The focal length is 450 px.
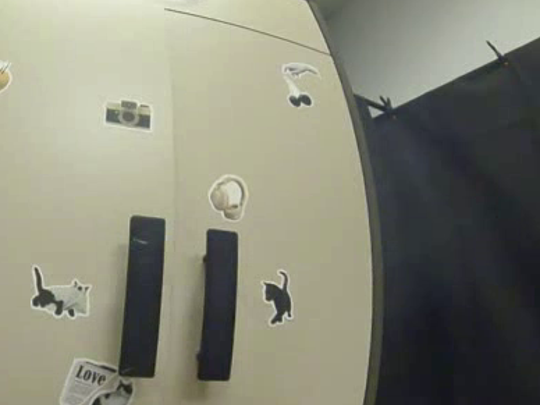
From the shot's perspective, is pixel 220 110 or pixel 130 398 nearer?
pixel 130 398

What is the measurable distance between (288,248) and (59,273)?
9.36 inches

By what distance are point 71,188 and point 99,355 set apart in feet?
0.577

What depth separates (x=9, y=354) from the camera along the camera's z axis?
0.989 ft

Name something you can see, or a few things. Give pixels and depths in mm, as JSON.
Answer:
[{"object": "shoe cabinet", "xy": [114, 302], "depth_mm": 365}]

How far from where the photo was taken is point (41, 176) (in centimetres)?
37.1

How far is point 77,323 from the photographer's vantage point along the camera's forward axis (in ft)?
1.120

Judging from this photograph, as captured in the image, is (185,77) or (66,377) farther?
(185,77)

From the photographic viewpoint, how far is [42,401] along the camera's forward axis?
30.2 centimetres

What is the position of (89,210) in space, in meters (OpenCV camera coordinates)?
(-0.163, 0.007, 0.382)

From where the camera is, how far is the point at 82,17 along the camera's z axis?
1.550 feet

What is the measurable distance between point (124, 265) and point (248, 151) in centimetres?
20.2

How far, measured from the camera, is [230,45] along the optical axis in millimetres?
558

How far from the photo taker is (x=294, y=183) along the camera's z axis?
1.671ft

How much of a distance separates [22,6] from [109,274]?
1.261ft

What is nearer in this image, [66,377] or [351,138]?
[66,377]

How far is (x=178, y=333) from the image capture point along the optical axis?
383 mm

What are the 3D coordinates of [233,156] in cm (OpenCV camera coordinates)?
(-3.7, -5.4, 48.1)
